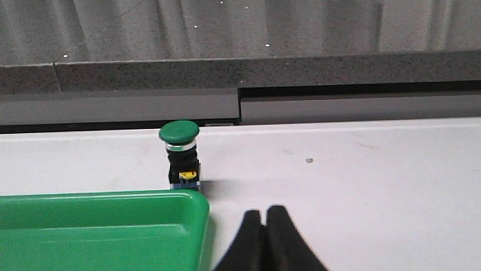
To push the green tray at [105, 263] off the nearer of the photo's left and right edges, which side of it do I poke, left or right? right
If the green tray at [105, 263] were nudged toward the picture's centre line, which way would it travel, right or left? right
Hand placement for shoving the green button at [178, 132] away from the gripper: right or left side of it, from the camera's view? right
